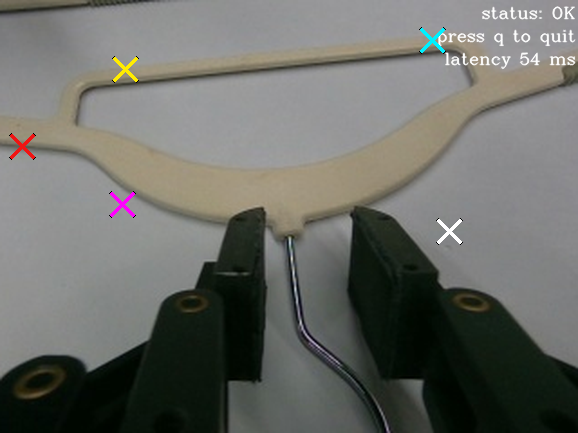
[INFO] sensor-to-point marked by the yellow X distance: 147 mm
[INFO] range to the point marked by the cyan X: 149 mm
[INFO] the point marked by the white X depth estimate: 115 mm
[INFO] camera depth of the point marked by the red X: 133 mm
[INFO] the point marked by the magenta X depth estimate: 122 mm
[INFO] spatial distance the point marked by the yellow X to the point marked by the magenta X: 59 mm
